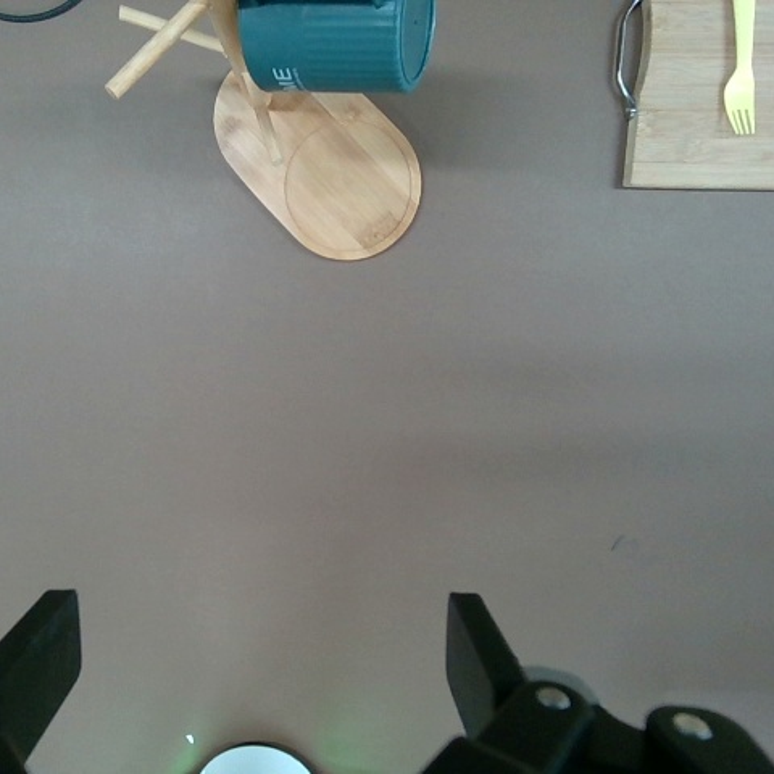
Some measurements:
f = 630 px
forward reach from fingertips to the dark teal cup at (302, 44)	21.1cm
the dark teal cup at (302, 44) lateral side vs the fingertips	Right
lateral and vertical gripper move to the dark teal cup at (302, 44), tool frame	1.0cm to the right, then 24.4cm up
